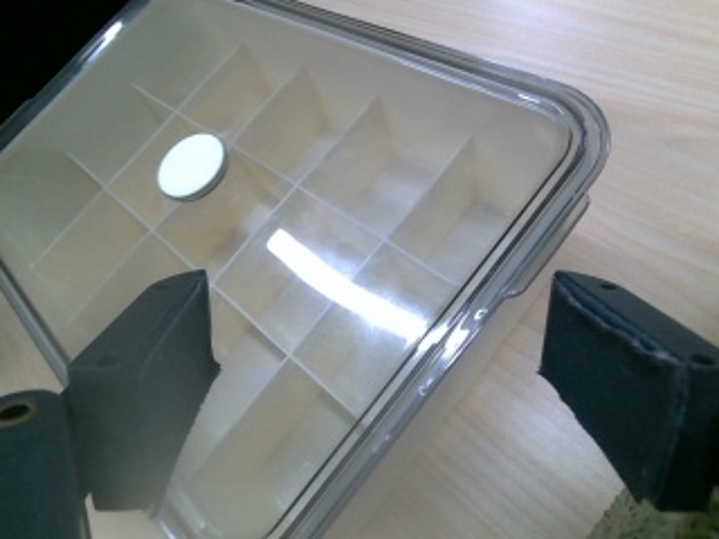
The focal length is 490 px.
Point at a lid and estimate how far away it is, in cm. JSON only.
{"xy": [556, 124], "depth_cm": 17.5}
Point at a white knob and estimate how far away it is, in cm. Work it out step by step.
Location: (189, 167)
Opposite edges: (170, 195), (214, 136)
Apparent size = √((214 - 170)² + (195 - 136)²) = 74 px
Physical size ≈ 3.4 cm
Depth = focal length × physical size / apparent size = 490 × 3.4 / 74 = 22.5 cm
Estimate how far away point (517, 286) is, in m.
0.16
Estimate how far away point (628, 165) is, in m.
0.24
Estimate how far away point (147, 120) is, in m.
0.33
